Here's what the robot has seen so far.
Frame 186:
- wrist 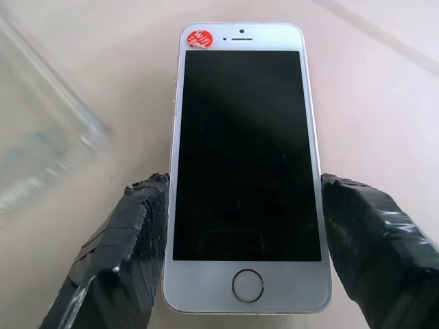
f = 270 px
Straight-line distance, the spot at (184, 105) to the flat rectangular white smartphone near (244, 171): 4 cm.
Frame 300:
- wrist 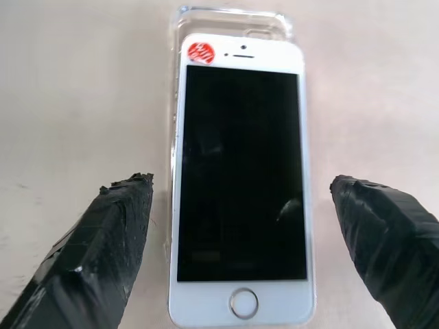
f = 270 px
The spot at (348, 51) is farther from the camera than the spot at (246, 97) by 2 cm.
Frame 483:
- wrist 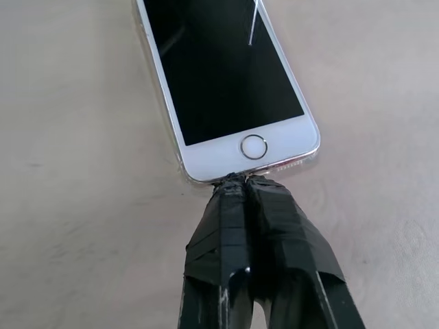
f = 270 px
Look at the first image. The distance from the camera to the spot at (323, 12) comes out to 15 cm.
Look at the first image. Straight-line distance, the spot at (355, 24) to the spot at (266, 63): 7 cm.
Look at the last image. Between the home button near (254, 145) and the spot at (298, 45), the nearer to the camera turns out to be the home button near (254, 145).
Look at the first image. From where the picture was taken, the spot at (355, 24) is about 15 cm away.
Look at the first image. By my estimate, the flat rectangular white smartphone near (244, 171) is 10 cm from the camera.
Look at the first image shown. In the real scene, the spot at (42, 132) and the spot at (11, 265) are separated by 5 cm, point to point.
